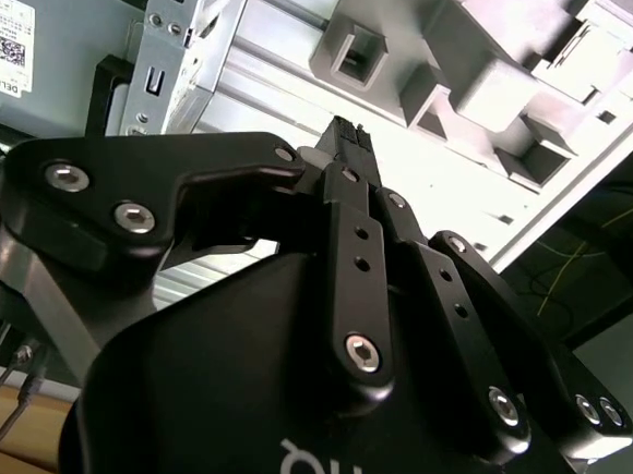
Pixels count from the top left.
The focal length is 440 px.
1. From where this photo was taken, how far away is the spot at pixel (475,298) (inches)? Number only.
4.6
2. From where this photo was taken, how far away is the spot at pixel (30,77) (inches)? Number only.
7.1
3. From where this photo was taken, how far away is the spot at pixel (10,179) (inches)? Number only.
2.8
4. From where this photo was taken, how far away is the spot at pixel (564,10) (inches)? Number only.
11.5
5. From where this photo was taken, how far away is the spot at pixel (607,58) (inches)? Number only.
11.8
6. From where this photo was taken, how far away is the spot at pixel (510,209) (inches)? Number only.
16.3
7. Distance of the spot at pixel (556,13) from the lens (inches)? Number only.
11.6
